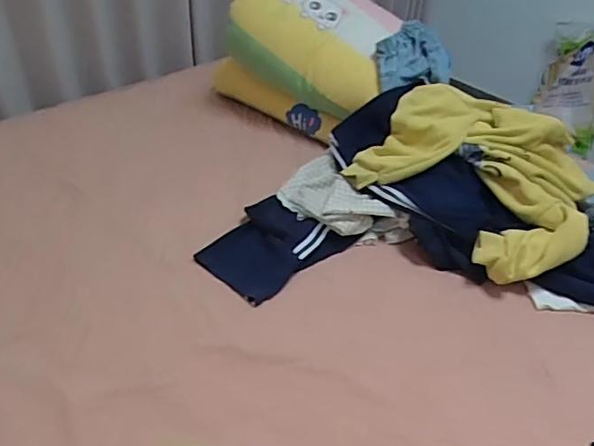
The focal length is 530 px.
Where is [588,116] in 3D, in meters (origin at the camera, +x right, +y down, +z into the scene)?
(1.461, -0.532, 2.558)

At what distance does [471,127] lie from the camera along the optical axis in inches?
48.62

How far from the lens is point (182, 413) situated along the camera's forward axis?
860 mm

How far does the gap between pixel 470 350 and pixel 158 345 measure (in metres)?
0.60

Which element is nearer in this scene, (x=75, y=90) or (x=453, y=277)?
(x=453, y=277)

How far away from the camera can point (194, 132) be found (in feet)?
4.88

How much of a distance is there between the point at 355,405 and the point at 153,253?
53.1cm

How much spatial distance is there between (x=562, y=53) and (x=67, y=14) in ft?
7.18

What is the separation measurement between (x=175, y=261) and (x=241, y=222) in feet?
0.60

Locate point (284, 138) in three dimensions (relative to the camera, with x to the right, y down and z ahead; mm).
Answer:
(-37, -244, 1522)

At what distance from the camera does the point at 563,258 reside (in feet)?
3.50

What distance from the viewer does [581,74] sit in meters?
2.52

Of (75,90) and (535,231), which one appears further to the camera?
(75,90)

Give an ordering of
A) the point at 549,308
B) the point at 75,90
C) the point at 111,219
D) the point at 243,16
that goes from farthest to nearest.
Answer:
the point at 75,90 → the point at 243,16 → the point at 111,219 → the point at 549,308

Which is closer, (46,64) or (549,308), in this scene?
(549,308)

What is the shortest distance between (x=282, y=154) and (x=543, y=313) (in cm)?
79.4

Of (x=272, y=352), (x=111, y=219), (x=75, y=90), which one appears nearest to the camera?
(x=272, y=352)

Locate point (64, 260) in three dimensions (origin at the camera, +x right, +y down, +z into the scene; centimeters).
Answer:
(-47.1, 7.6, 109.9)

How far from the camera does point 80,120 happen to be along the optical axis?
55.59 inches

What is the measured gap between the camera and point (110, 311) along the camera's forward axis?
100.5cm

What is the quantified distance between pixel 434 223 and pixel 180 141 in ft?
2.47

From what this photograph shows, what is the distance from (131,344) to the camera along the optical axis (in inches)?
37.45

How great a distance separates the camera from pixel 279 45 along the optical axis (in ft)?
4.42
